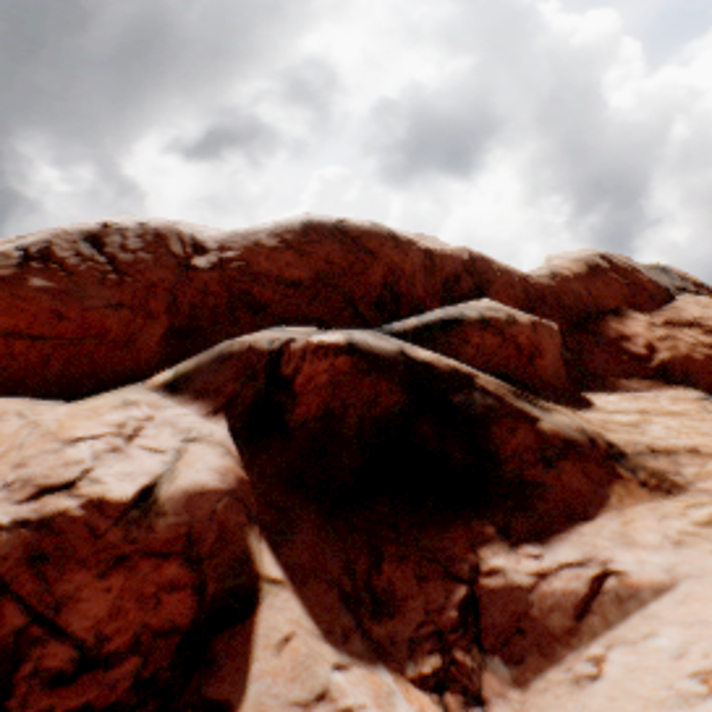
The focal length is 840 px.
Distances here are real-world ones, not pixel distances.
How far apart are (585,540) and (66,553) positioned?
998 centimetres

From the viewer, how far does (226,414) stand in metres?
20.4

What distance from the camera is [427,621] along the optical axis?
16.1 meters

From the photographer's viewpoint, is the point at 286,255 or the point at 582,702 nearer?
the point at 582,702

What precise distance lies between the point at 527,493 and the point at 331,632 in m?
6.08

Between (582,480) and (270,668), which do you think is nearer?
(270,668)

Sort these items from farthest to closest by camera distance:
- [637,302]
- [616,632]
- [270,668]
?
[637,302], [616,632], [270,668]

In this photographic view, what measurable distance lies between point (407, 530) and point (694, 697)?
6523 mm

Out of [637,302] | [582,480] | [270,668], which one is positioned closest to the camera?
[270,668]

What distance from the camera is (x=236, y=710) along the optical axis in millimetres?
14072

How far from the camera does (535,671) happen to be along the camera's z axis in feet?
51.7

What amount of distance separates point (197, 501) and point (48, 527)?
2516 mm

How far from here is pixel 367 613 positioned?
53.1 ft

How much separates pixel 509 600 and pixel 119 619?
22.8 feet

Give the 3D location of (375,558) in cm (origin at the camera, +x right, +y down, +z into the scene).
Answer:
(50, 390, 1758)

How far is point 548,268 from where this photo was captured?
32438 mm

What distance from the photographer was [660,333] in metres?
30.6

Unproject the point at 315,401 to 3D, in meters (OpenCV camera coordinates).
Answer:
(-0.85, 0.98, 20.44)

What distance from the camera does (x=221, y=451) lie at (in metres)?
18.5

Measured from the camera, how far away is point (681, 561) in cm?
1692

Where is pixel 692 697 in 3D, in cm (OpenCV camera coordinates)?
(526, 518, 1355)

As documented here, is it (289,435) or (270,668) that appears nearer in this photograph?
(270,668)

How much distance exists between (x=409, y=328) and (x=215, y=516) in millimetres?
9102
